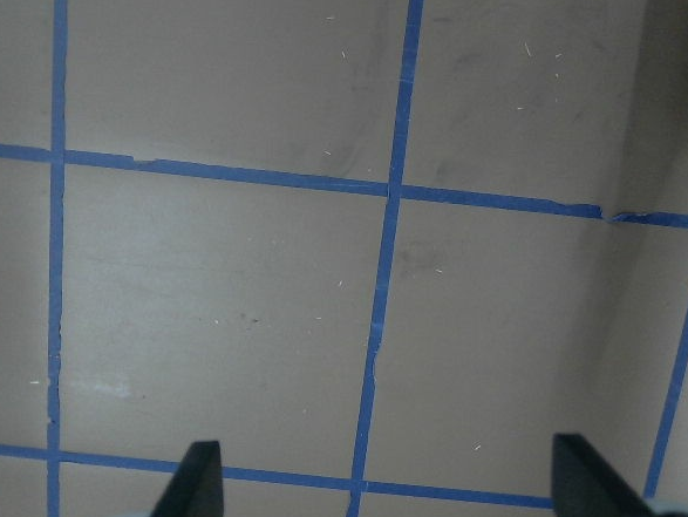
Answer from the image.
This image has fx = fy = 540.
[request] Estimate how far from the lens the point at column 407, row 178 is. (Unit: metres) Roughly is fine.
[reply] 0.39 m
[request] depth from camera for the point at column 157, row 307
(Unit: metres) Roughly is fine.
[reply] 0.41 m
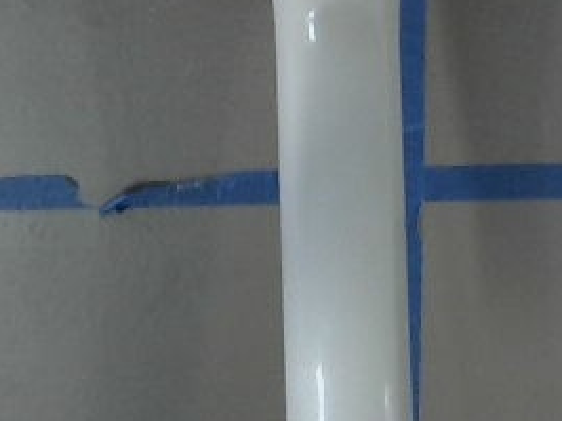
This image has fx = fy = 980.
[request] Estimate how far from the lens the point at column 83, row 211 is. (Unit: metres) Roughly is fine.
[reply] 0.25 m
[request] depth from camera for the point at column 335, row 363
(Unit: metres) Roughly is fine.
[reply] 0.19 m
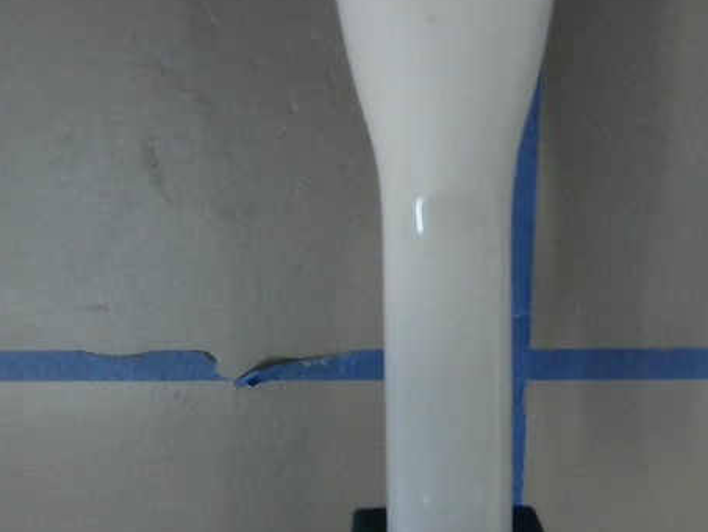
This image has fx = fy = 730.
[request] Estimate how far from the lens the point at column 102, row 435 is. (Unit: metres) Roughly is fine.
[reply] 0.22 m
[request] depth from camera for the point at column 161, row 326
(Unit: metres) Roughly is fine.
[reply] 0.21 m
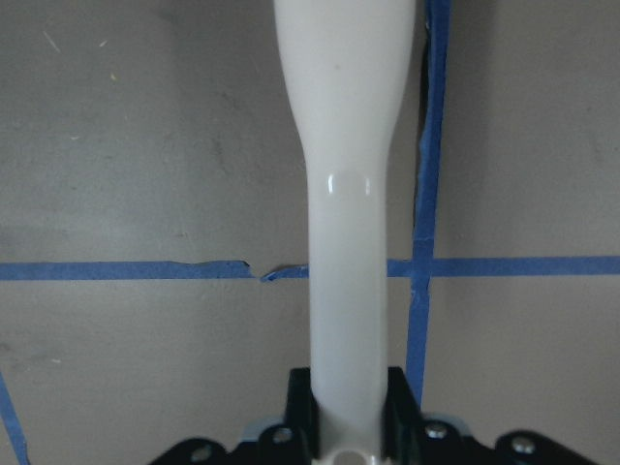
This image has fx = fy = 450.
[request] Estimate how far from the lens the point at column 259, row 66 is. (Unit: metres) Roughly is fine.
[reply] 0.18 m
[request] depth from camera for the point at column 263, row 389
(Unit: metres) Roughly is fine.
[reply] 0.25 m
